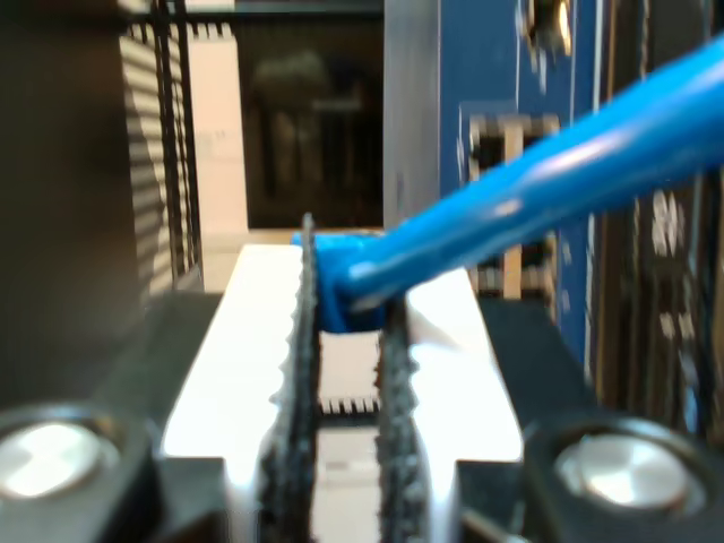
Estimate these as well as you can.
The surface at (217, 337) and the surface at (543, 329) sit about 0.041 m from each other.
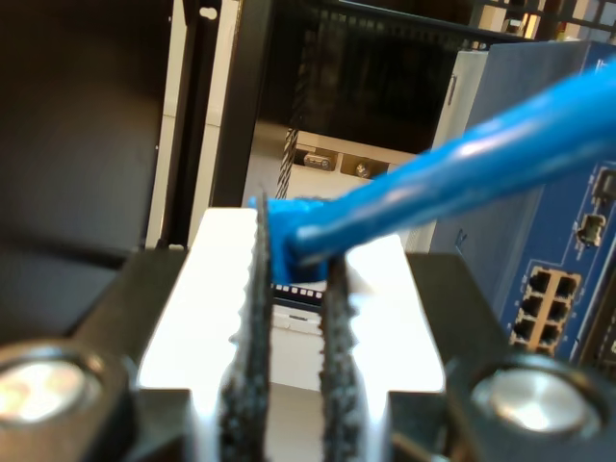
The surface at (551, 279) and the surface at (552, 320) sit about 0.024 m from each other.
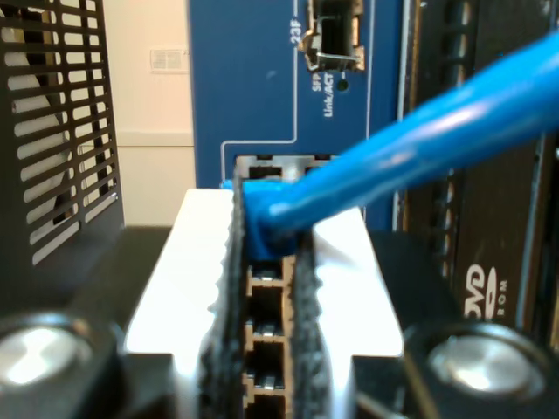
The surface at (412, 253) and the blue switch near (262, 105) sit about 0.047 m from each other.
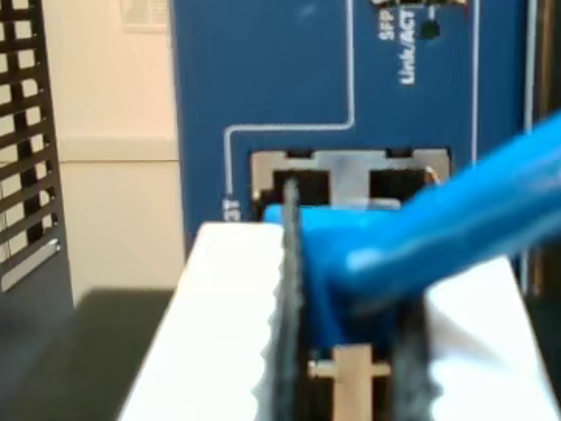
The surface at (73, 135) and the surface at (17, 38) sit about 1.936 m from each other.
